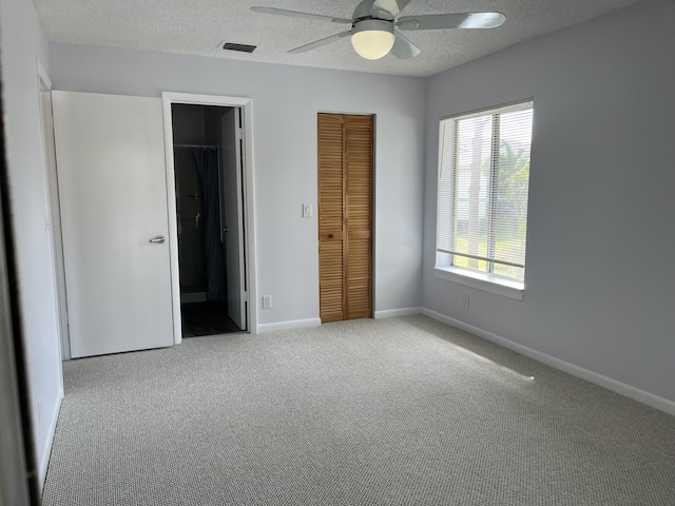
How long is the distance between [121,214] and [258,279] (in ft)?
4.33

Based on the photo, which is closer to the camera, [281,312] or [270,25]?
[270,25]

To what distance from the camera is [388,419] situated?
291 cm

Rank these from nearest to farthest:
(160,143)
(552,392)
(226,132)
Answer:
1. (552,392)
2. (160,143)
3. (226,132)

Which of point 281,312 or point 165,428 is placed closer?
point 165,428

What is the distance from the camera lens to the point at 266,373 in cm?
362

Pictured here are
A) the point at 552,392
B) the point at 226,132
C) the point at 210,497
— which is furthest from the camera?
the point at 226,132

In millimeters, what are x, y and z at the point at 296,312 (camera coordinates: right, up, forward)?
(-399, -586, 4789)

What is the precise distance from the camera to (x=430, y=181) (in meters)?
5.10

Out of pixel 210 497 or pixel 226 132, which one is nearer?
pixel 210 497

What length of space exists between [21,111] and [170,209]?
176 cm

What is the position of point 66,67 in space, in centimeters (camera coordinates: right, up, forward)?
(-210, 144, 378)

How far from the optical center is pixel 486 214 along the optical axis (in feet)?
14.4

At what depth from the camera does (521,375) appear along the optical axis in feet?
11.7

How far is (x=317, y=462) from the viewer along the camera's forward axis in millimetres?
2461

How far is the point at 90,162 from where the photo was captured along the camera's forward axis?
12.4 ft

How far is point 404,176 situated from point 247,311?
2.12 meters

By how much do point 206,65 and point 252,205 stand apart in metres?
1.25

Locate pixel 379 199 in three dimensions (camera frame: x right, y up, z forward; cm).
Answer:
(43, 55, 501)

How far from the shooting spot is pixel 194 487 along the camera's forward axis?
225 cm

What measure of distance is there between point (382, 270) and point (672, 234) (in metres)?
2.71

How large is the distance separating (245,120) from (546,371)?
3268mm

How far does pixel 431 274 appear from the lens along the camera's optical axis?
16.9 ft
